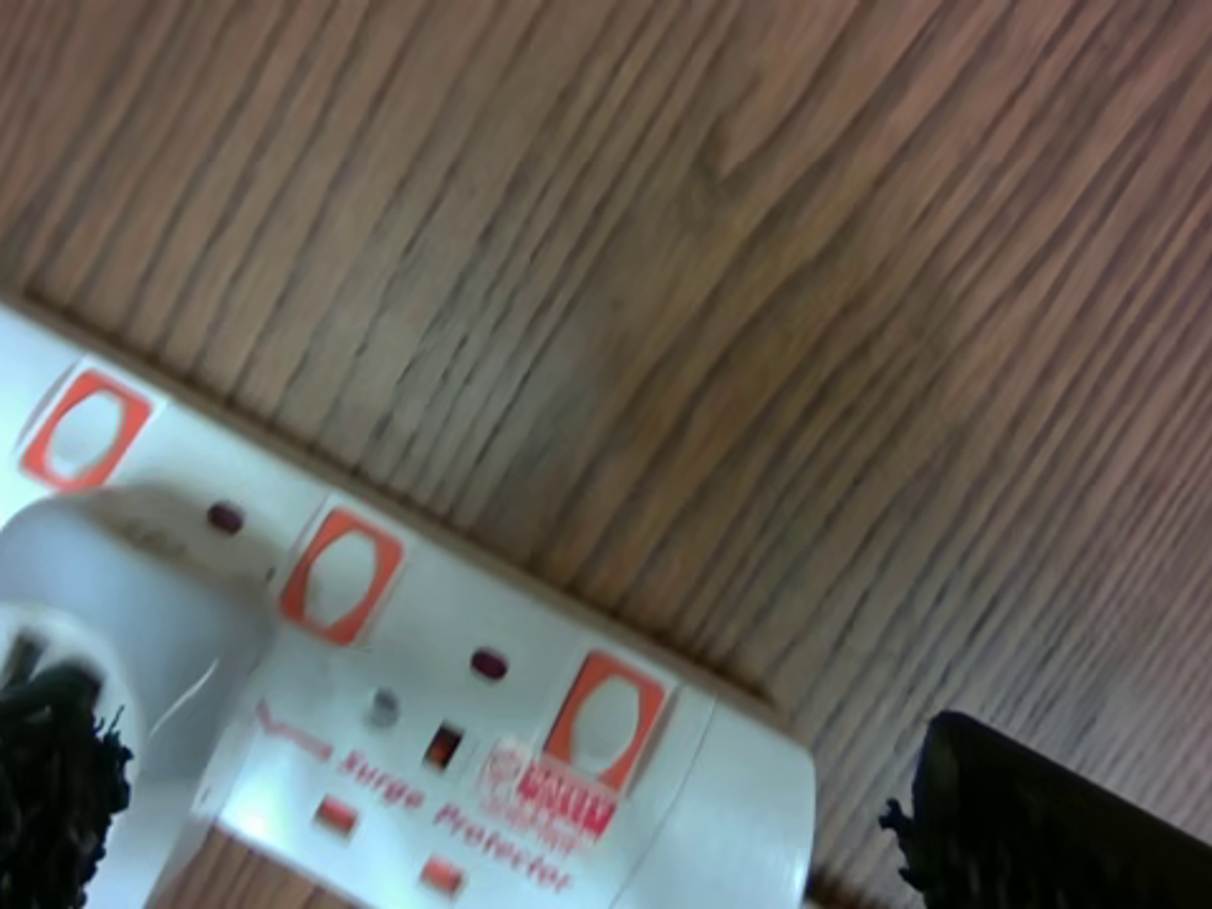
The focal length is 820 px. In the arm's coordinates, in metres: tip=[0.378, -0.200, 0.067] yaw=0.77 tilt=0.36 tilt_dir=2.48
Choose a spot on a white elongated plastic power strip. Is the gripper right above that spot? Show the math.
White elongated plastic power strip: at (498, 761)
Where the gripper would land: (539, 623)
Error right in the picture ≈ -0.007 m
Error up in the picture ≈ -0.024 m
Picture right, in the arm's axes = (cos(yaw), sin(yaw)) = (cos(0.77), sin(0.77)) = (0.718, 0.696)
Picture up, in the arm's axes = (-sin(yaw), cos(yaw)) = (-0.696, 0.718)
Move = error right · picture right + error up · picture up = -0.007 · (0.718, 0.696) + (-0.024) · (-0.696, 0.718) = (0.012, -0.022) m
New position = tip + move = (0.378, -0.200) + (0.012, -0.022) = (0.390, -0.222) m
Length of the move = √(0.012² + (-0.022)²) = 0.025 m
Lined up (within 0.02 m)? 0.025 ≥ 0.02, so no
